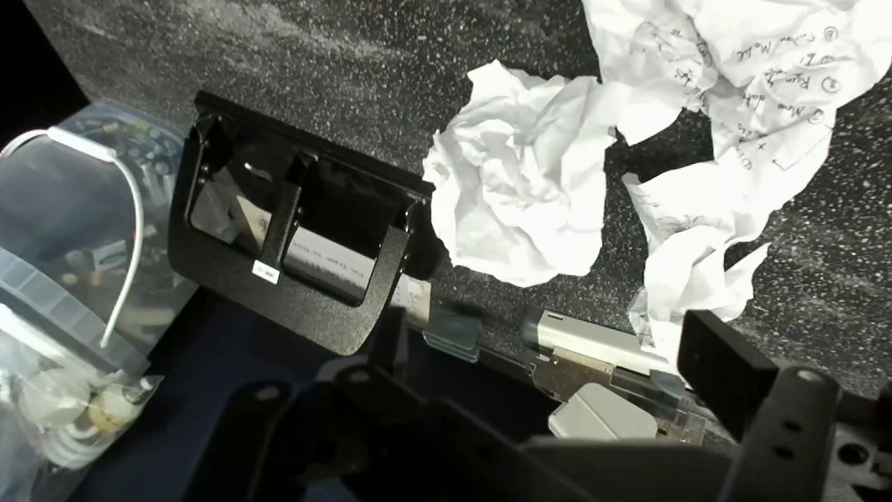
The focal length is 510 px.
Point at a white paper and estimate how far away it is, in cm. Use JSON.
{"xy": [540, 166], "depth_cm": 22.4}
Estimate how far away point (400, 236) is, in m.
0.425
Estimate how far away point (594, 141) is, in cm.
19.9
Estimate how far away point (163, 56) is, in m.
0.474
